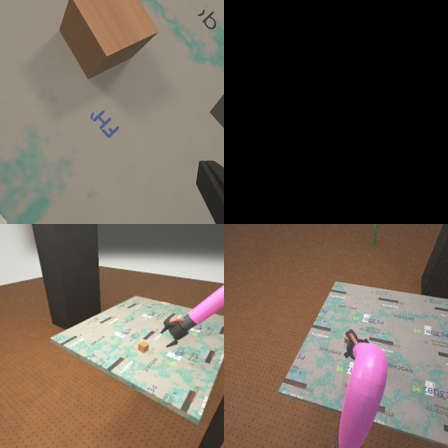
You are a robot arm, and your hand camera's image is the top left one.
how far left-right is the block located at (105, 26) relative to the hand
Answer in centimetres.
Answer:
right by 1.2
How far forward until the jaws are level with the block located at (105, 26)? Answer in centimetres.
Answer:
7.7
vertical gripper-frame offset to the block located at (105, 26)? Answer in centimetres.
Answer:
up by 3.6
